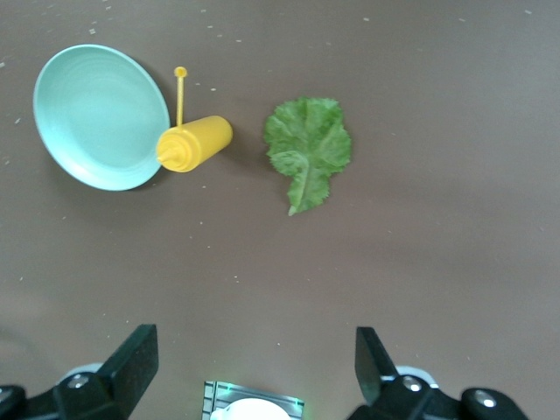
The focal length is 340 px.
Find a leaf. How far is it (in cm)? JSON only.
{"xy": [306, 136], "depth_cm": 46.0}
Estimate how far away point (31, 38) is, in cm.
46.4
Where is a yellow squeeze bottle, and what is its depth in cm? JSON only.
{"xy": [193, 142], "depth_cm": 35.1}
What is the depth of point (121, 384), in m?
0.116
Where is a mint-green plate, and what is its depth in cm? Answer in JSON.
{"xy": [100, 108], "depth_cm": 48.5}
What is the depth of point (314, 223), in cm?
51.4
